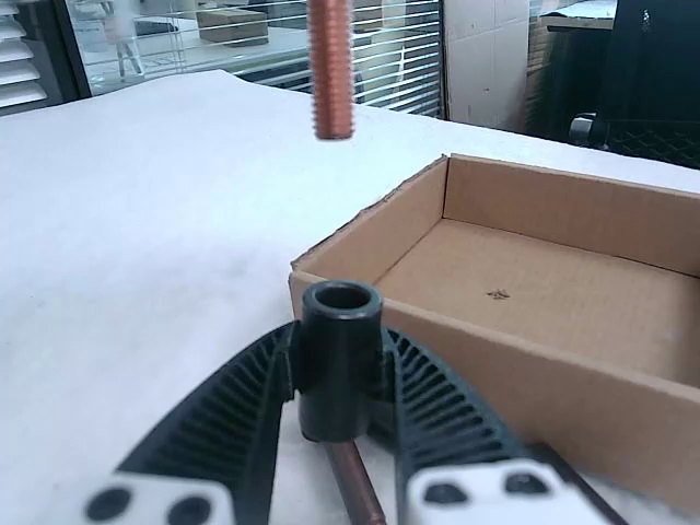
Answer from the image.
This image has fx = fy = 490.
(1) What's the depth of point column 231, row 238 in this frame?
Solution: Approx. 11.0 inches.
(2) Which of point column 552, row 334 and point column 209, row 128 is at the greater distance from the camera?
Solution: Point column 209, row 128.
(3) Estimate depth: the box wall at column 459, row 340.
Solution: Approx. 6.2 inches.
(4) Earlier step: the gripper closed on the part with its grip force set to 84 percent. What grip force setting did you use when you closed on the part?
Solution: 84 percent
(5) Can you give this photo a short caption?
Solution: Gripper holding a dark sleeve below a threaded rod
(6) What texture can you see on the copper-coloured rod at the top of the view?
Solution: Ridged screw threads
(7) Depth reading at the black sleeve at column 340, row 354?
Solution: Approx. 4.7 inches.
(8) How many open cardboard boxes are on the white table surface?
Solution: There is one open cardboard box on the table.
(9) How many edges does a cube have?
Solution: A cube has twelve edges.
